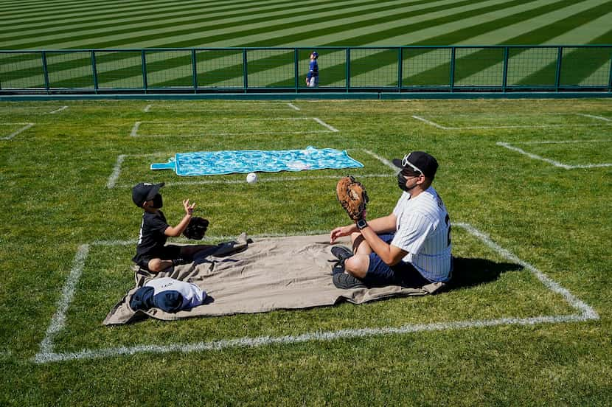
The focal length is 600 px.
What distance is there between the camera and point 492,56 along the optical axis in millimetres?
28250

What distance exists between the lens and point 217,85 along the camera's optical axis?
88.0 feet

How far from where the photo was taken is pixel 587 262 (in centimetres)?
719

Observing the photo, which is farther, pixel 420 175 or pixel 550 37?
pixel 550 37

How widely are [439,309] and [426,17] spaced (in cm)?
4640

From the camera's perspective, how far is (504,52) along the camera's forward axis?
2542 centimetres

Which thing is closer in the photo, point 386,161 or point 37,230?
point 37,230

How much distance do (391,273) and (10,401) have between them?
366cm

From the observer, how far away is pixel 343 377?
4.87 meters

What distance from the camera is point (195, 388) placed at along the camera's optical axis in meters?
4.73

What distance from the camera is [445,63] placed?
29531 mm

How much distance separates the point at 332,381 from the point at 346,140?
10.9 metres

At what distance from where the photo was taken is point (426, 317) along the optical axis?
19.3ft

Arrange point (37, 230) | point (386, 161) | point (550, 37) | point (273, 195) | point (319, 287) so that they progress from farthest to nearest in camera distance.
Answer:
point (550, 37)
point (386, 161)
point (273, 195)
point (37, 230)
point (319, 287)

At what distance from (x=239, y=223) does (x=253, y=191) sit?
6.15 ft

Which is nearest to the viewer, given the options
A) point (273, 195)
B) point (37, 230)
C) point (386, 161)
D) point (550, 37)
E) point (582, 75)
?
point (37, 230)

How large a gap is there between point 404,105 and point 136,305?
18449 mm

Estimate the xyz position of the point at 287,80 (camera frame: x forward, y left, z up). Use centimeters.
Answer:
(2811, 84, 573)

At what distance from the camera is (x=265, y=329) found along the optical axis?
18.5ft

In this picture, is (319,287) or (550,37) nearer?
(319,287)

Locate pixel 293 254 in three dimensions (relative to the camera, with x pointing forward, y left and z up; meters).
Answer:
(7.34, 0.15, -0.62)

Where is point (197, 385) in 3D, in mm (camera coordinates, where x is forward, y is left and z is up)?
(4766, 861, -1445)

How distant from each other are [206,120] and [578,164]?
36.0 ft
